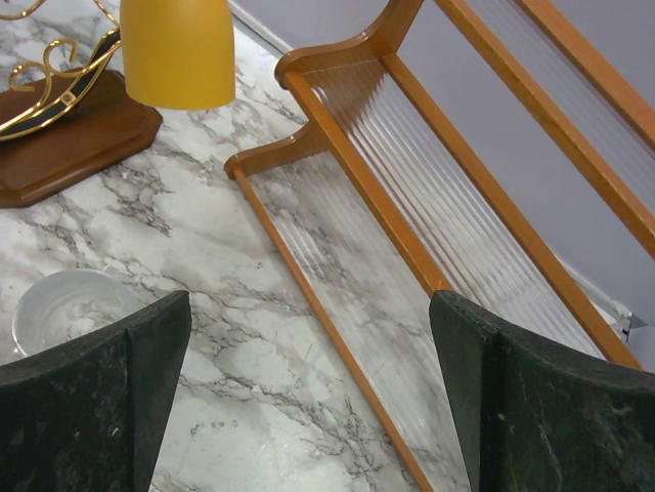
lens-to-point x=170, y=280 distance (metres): 0.42
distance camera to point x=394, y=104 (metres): 0.46
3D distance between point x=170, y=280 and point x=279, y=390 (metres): 0.16
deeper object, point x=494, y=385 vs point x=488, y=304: point x=488, y=304
